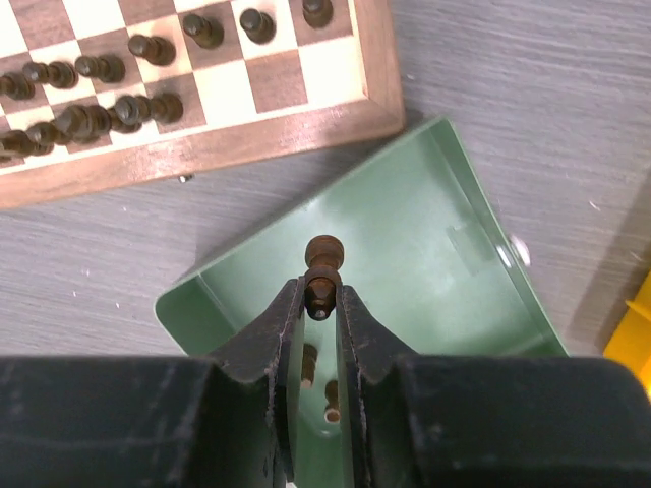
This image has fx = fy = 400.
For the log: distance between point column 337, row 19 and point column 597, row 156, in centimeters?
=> 17.7
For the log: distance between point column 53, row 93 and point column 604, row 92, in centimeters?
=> 32.5
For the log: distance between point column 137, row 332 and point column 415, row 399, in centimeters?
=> 32.1
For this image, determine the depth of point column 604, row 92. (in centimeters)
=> 23.2
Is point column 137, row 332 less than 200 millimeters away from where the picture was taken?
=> no
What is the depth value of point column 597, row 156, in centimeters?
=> 24.3
